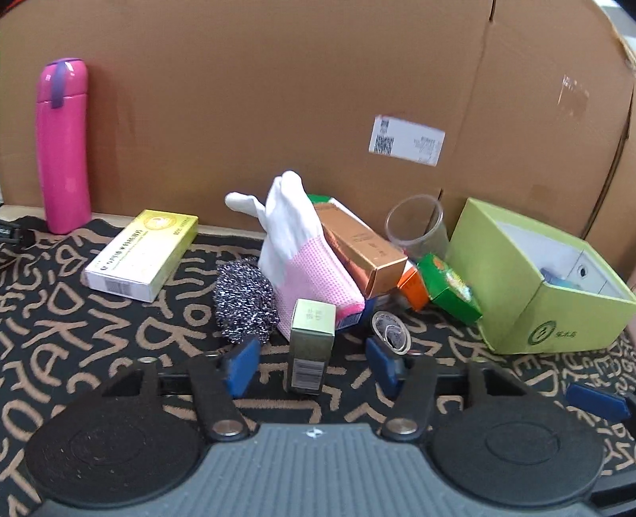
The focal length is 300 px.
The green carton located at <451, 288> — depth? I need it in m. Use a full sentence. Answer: The camera is separated from the green carton located at <451, 288> by 0.244 m.
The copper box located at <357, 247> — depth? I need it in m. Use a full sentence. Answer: The camera is separated from the copper box located at <357, 247> by 0.177 m.
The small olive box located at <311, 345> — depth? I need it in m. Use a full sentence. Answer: The camera is separated from the small olive box located at <311, 345> by 0.150 m.
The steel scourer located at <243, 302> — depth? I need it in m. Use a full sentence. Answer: The camera is separated from the steel scourer located at <243, 302> by 0.184 m.
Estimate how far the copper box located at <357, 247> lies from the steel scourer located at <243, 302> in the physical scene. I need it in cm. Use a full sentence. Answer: The steel scourer located at <243, 302> and the copper box located at <357, 247> sit about 7.9 cm from each other.
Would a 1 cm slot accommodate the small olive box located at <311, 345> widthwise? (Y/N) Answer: N
